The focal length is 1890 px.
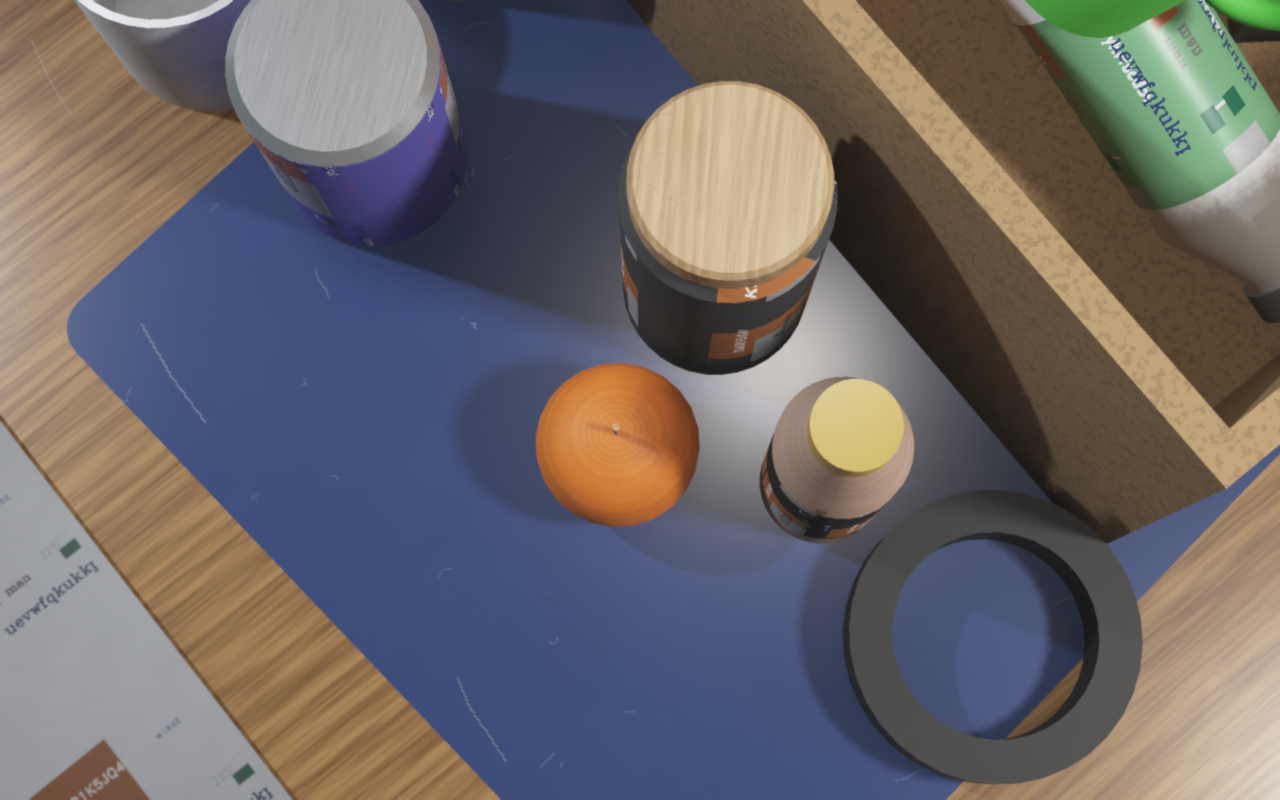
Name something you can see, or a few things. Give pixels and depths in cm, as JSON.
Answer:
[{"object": "jar", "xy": [723, 225], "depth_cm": 59.9}]

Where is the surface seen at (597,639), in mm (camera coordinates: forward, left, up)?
(718, 16, -91)

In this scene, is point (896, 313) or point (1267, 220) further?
point (896, 313)

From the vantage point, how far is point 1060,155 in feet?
2.461

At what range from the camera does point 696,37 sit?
71.5 centimetres

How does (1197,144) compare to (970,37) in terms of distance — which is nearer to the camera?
(1197,144)

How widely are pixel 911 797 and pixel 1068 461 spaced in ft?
0.462

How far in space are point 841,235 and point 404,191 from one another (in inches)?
6.63

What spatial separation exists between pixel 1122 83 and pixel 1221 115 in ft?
0.123

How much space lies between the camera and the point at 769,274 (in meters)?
0.600

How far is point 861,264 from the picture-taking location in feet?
2.399

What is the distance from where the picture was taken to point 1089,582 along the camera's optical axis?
2.289 ft

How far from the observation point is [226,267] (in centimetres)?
74.6

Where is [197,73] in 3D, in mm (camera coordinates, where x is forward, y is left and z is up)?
(717, 168, 124)

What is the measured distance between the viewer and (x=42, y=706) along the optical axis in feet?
5.087

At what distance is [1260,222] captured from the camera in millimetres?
683

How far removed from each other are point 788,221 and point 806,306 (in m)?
0.146

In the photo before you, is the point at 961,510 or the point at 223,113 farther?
the point at 223,113
